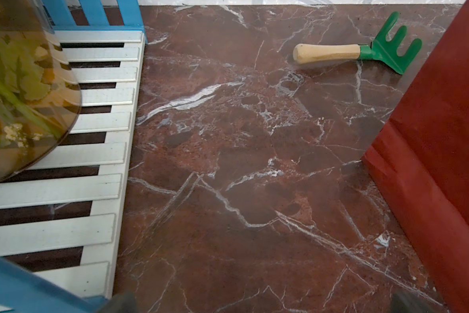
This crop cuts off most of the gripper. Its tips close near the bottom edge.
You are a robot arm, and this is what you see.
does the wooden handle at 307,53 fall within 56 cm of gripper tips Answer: yep
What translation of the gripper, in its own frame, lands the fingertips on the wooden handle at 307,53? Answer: right: 5.5 cm, up: 4.6 cm, forward: 27.4 cm
